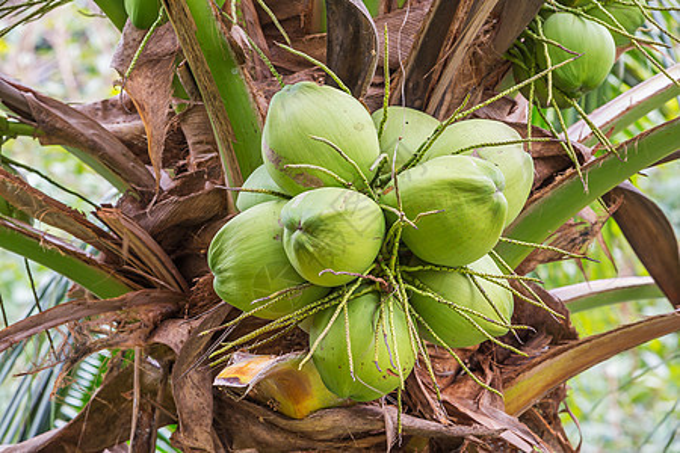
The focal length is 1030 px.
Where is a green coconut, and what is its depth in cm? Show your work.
Pixel: (257, 263)
Edge pixels: (234, 218), (283, 314)
Size in the image = sqrt((283 - 234)**2 + (314 - 218)**2) = 108 px
True size ~ 18.0 cm
Distance from the camera = focal length * true size / size in the image = 1030 * 18.0 / 108 = 171.7 cm
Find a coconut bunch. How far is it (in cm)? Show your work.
Pixel: (372, 236)
Edge pixels: (215, 287), (532, 178)
Size in the image = sqrt((532 - 215)**2 + (287 - 178)**2) = 335 px
True size ~ 55.1 cm
Distance from the camera = focal length * true size / size in the image = 1030 * 55.1 / 335 = 169.4 cm
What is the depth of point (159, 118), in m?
2.02
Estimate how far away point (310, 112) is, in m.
1.68
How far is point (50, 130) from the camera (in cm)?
233.6
